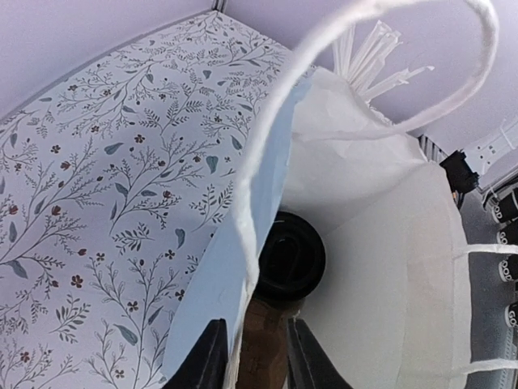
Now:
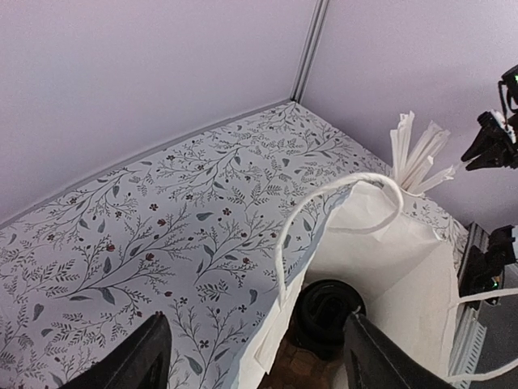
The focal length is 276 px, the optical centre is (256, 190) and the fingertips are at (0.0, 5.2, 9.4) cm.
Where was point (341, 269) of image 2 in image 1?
[289, 196]
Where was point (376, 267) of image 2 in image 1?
[336, 192]
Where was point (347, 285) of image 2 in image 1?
[296, 217]
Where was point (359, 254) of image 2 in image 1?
[314, 174]
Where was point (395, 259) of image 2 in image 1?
[362, 182]
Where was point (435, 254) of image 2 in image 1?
[418, 178]
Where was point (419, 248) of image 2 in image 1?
[397, 169]
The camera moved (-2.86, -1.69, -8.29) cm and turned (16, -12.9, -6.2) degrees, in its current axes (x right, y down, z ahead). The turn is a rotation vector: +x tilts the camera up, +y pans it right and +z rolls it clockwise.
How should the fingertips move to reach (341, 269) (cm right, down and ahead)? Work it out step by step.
Match in image 1: (289, 196)
Lens distortion: too large to triangulate
Depth by eye ~ 31.6 cm
Right of the camera ~ 10.4 cm
Down from the camera ~ 9.6 cm
From the fingertips = (right, down, depth) - fingertips = (10.4, 9.6, 31.6) - (0.0, 5.2, 9.4) = (10.4, 4.4, 22.2) cm
If I closed now, would that point be between the fingertips? no
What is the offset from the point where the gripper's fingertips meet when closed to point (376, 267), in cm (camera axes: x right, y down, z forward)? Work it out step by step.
Match in image 1: (336, 192)
Lens distortion: too large to triangulate
Depth by eye ~ 29.1 cm
Right of the camera ~ 13.9 cm
Down from the camera ~ 8.9 cm
From the fingertips = (right, down, depth) - fingertips = (13.9, 8.9, 29.1) - (0.0, 5.2, 9.4) = (13.9, 3.7, 19.7) cm
If I closed now, would that point be between the fingertips? no
